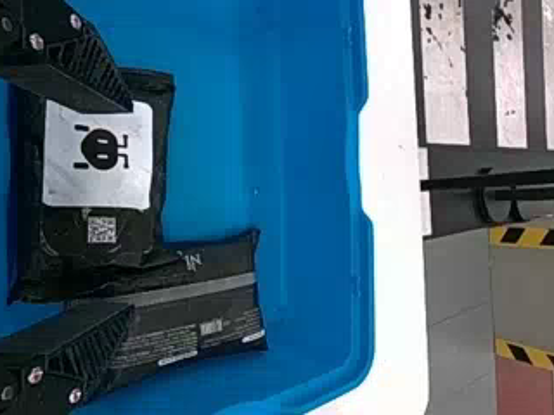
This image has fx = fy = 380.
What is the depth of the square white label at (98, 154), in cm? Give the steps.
Physical size ≈ 5.6 cm
Edges: (44, 152), (151, 156)
Size in pixels = √((151 - 44)² + (156 - 152)²) = 107 px
Distance from the camera = focal length × physical size / size in pixels = 380 × 5.6 / 107 = 19.9 cm
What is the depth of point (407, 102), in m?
0.419
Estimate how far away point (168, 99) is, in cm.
23.4
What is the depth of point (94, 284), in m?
0.206
